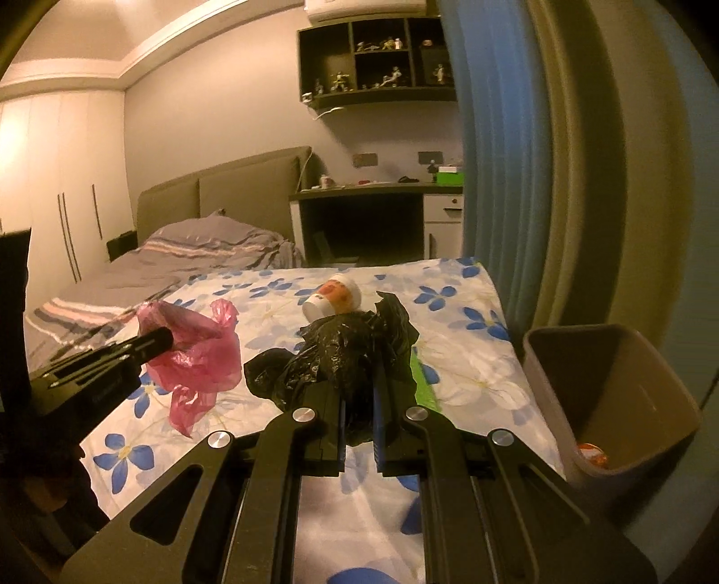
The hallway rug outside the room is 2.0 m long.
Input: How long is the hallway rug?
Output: The hallway rug is 2.0 m long.
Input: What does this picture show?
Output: A robot gripper holds a crumpled black plastic bag over a surface with a floral cover in a bedroom, with a bin to the right.
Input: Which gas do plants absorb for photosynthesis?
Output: Carbon dioxide
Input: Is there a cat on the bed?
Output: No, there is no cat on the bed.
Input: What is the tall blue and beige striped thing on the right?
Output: It is a curtain.
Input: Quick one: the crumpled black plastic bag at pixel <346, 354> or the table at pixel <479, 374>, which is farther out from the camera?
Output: table
